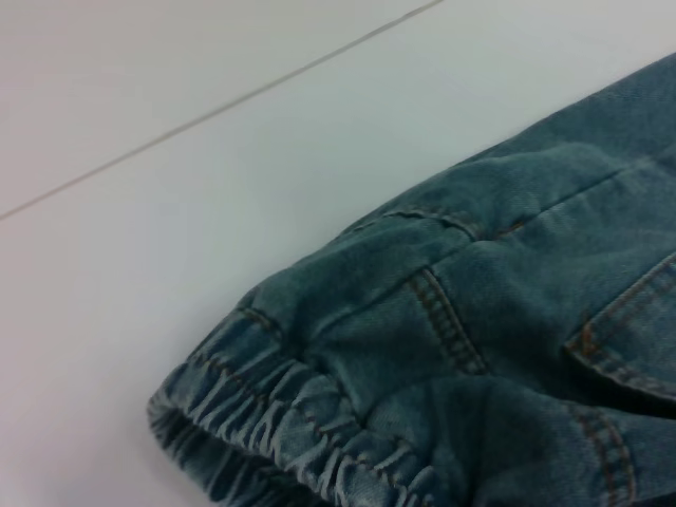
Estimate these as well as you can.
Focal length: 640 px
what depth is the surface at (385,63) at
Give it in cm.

38.8 cm

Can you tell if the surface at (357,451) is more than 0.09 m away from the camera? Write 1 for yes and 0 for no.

1

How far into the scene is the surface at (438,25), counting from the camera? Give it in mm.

411 mm

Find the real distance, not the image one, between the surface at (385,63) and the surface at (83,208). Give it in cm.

19.2 cm

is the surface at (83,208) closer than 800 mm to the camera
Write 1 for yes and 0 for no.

1

